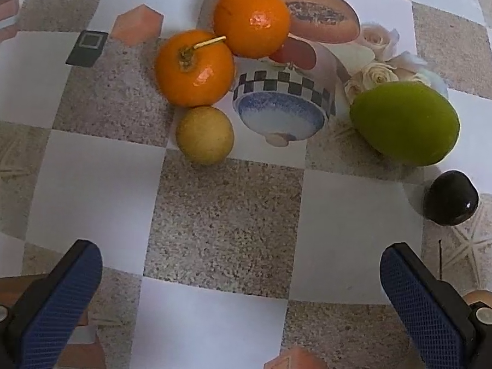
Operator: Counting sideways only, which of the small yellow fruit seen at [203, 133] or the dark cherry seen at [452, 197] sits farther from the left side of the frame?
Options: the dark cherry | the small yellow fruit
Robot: the dark cherry
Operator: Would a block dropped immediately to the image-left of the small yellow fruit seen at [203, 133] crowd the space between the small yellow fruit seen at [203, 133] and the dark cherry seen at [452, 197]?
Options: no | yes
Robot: no
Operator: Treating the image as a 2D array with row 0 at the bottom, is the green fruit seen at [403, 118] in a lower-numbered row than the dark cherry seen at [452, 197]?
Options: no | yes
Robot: no
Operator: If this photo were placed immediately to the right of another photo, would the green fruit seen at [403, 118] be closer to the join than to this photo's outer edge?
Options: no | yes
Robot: no
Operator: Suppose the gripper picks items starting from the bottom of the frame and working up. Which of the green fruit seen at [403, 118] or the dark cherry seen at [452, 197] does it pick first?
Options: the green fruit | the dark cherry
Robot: the dark cherry
